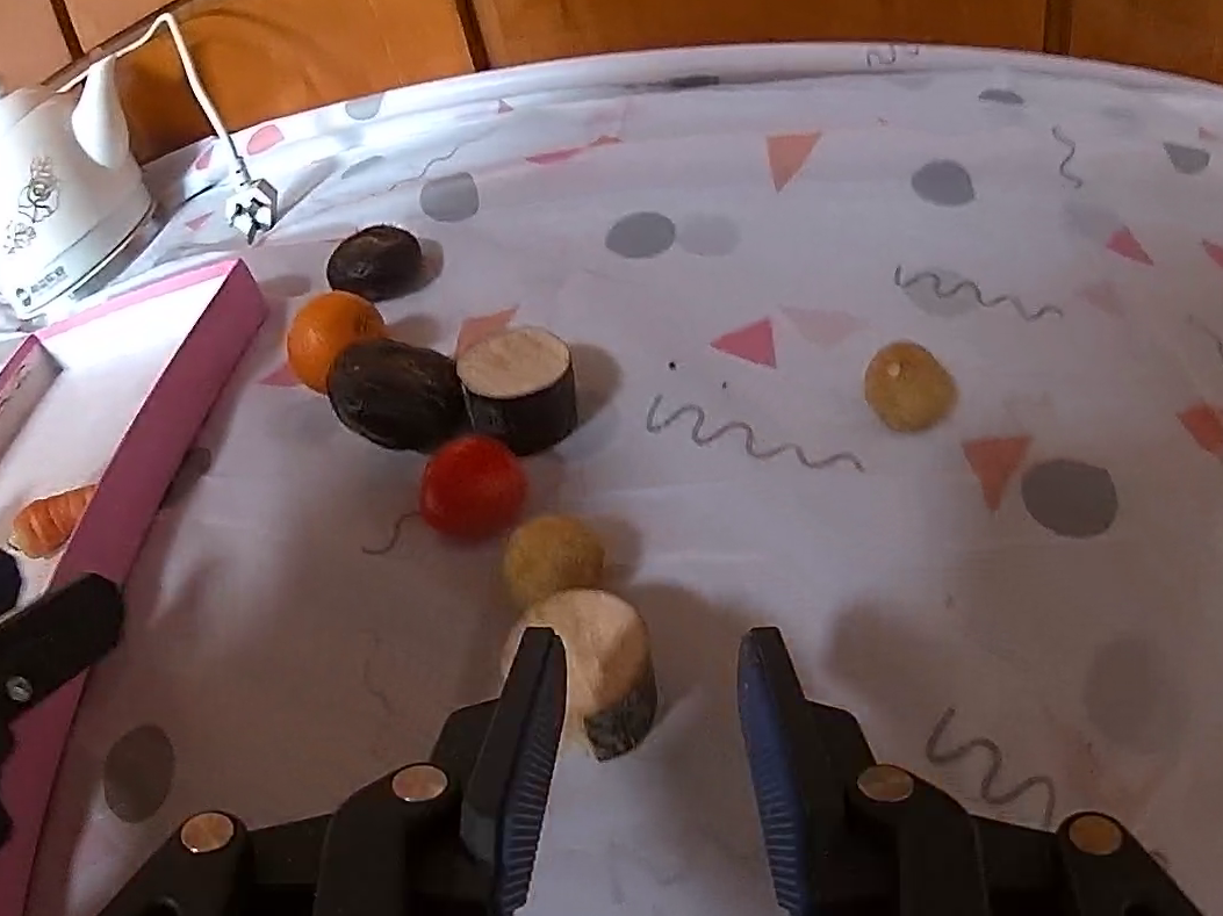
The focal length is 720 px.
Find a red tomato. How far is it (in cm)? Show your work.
Position in the image: (475, 487)
Endpoints: (461, 538), (486, 436)
Apparent size = sqrt((486 - 461)^2 + (538 - 436)^2) = 105 px
Physical size ≈ 2.9 cm
Distance from the camera = focal length * physical size / apparent size = 720 * 2.9 / 105 = 19.9 cm
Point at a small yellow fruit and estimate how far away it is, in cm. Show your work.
Position in the image: (907, 387)
Endpoints: (877, 351), (936, 422)
Apparent size = sqrt((936 - 877)^2 + (422 - 351)^2) = 92 px
Physical size ≈ 2.7 cm
Distance from the camera = focal length * physical size / apparent size = 720 * 2.7 / 92 = 21.1 cm
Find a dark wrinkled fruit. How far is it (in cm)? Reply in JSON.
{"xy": [390, 392], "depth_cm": 21.2}
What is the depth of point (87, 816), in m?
0.14
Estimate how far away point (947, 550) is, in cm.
17.8
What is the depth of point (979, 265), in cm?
26.1
